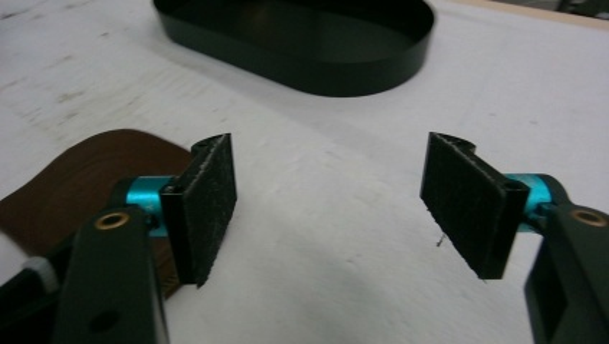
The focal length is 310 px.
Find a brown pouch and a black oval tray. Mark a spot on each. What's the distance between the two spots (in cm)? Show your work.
Brown pouch: pixel (48, 209), depth ≈ 17.2 cm
Black oval tray: pixel (339, 48), depth ≈ 28.8 cm
Gap across the image ≈ 22.2 cm
Depth gap = 28.8 − 17.2 = 11.6 cm
Distance = √(gap across the image² + depth gap²) = √(22.2² + 11.6²) = 25.0 cm
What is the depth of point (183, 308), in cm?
14.5
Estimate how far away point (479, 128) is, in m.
0.209
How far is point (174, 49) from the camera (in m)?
0.307
